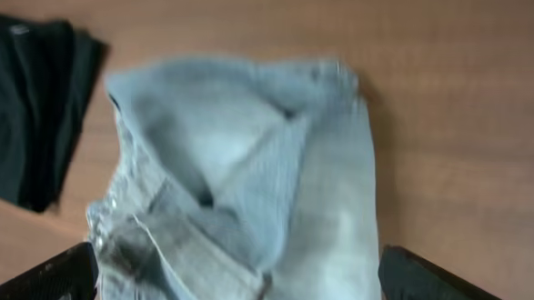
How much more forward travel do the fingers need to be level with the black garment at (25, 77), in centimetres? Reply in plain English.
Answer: The forward distance from the fingertips along the tool axis to the black garment at (25, 77) is 30.3 cm.
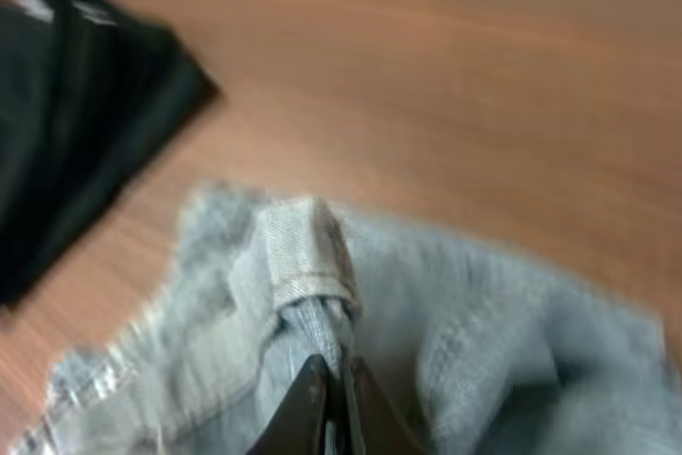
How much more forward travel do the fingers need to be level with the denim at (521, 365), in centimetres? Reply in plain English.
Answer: The forward distance from the fingertips along the tool axis to the denim at (521, 365) is 6.9 cm.
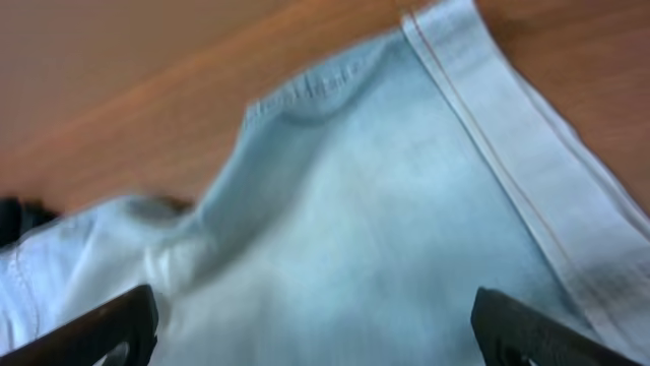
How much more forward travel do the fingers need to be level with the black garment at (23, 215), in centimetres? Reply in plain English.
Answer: The forward distance from the fingertips along the tool axis to the black garment at (23, 215) is 24.4 cm.
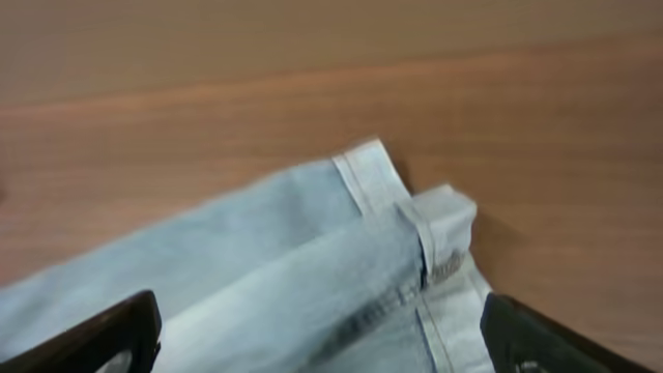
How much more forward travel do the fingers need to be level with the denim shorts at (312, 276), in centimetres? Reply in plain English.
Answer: The forward distance from the fingertips along the tool axis to the denim shorts at (312, 276) is 8.4 cm.
